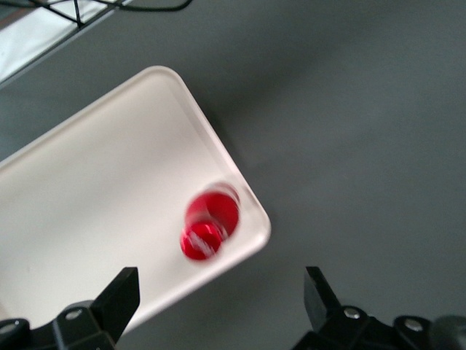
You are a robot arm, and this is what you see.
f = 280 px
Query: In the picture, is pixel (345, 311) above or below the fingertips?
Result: Below.
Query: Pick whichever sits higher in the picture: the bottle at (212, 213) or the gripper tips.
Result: The bottle at (212, 213).
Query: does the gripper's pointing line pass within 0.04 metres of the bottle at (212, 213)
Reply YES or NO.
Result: YES.
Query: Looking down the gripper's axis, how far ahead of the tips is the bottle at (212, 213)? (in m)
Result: About 0.069 metres.
